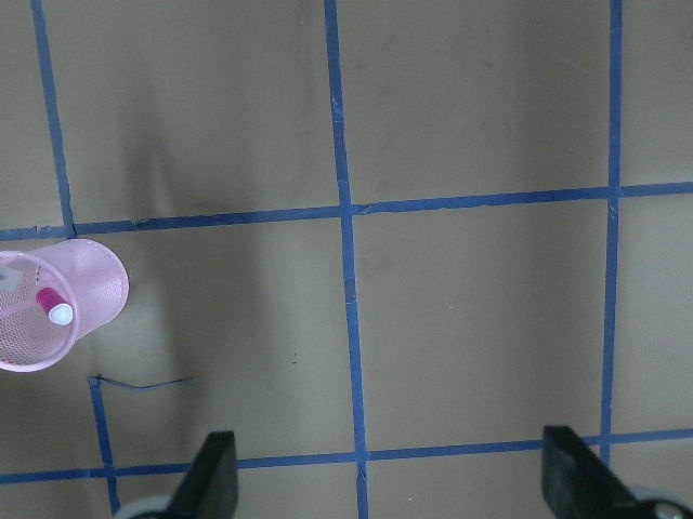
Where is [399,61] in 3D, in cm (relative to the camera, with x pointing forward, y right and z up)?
(42.5, 4.2, 16.8)

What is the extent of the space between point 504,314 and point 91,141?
39.7 cm

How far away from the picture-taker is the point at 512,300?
0.463 meters

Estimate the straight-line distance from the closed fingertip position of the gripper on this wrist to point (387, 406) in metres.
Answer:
0.332

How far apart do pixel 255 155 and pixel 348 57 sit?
0.374 ft

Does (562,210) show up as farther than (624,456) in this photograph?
No

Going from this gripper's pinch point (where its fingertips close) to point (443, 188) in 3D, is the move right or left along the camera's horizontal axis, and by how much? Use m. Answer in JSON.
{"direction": "right", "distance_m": 0.072}

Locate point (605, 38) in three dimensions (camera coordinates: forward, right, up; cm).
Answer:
(42.2, 21.6, 18.7)

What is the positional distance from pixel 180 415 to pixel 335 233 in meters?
0.230

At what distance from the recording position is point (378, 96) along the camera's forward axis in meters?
0.430

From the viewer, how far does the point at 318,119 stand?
43.3cm

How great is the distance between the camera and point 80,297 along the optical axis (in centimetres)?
37.2

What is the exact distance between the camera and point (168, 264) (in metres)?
0.454

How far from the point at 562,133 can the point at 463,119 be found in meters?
0.087

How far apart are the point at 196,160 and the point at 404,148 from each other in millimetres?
181

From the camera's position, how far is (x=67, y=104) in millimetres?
429

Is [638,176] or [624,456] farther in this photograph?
[624,456]

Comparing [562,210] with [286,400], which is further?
[286,400]

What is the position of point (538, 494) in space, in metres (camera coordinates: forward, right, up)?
(0.498, 0.188, -0.234)

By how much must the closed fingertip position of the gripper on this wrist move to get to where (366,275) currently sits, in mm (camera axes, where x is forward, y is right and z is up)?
(298, 4, 43)

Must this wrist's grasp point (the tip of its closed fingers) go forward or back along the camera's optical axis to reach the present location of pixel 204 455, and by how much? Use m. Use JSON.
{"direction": "back", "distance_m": 0.031}

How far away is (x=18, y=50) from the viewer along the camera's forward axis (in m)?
0.421

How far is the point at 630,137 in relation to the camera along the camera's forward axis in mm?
437

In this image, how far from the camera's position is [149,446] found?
0.486m

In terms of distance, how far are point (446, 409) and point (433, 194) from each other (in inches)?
8.09
